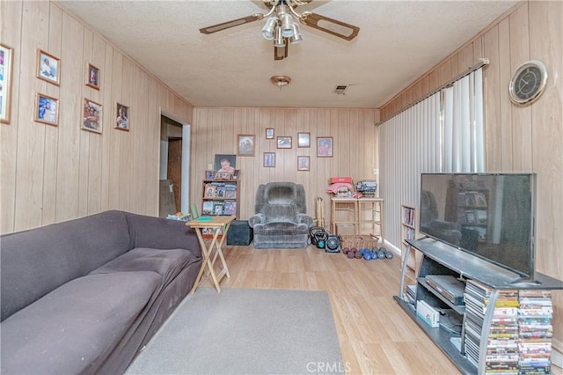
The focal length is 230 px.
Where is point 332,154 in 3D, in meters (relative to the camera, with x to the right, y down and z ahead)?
(1.05, -0.68, 4.79)

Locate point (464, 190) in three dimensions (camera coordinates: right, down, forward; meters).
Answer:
(1.42, 0.02, 1.81)

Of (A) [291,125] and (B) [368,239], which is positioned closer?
(B) [368,239]

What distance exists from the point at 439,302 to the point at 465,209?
90 centimetres

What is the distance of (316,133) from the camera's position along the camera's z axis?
15.7 ft

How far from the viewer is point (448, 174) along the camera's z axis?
2.02 meters

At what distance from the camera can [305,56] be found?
2688 mm

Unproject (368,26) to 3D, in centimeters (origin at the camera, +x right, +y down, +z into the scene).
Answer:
(79, -146, 213)

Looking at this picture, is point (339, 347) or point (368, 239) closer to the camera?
point (339, 347)

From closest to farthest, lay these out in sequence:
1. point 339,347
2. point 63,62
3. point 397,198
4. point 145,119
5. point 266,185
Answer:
point 339,347
point 63,62
point 145,119
point 397,198
point 266,185

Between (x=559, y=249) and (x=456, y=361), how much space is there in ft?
3.29

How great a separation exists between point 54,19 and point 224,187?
3076mm

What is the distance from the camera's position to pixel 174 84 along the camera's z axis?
358 cm

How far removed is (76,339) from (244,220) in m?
3.51

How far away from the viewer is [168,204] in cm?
501

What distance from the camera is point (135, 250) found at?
2264 mm

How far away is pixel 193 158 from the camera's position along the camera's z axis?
4.81 meters

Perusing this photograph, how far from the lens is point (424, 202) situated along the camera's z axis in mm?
2336

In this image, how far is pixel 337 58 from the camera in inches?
107

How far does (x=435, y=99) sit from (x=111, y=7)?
11.1 feet

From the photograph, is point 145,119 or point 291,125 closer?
point 145,119

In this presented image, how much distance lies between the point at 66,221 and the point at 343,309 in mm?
2494

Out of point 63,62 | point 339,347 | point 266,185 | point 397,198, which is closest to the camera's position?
point 339,347
